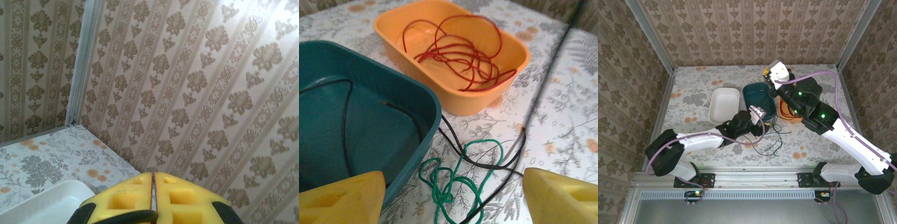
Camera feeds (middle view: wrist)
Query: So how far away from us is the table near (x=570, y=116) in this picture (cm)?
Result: 29cm.
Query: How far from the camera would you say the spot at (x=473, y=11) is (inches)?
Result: 19in.
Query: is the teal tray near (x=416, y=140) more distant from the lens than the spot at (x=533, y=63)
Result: No.
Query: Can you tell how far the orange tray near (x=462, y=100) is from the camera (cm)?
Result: 23cm.
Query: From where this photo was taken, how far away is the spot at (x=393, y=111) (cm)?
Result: 27cm.
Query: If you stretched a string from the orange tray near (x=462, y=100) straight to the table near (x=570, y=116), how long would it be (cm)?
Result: 19cm.
